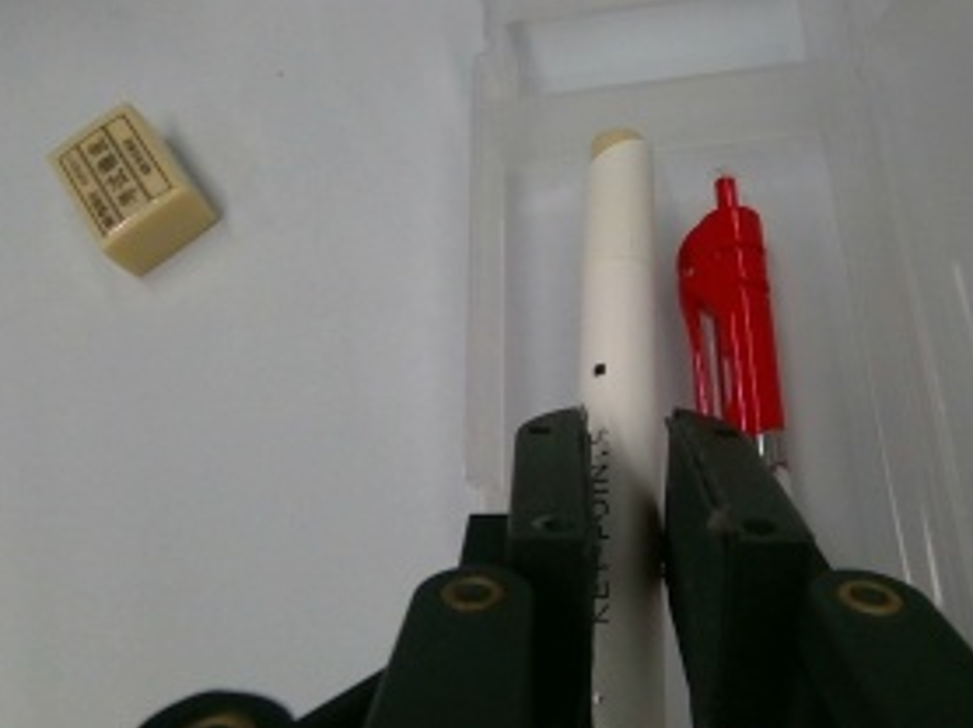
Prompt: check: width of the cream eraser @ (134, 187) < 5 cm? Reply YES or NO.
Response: YES

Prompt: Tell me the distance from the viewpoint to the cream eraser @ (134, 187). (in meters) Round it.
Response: Estimated at 0.16 m.

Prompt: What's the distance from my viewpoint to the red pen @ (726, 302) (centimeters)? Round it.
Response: Close to 13 cm.

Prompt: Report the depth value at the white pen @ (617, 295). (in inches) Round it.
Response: I'd say 4 in.

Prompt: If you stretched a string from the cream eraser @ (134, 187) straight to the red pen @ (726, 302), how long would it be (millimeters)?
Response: roughly 126 mm

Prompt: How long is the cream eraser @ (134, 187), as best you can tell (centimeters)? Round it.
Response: Looks like 3 cm.

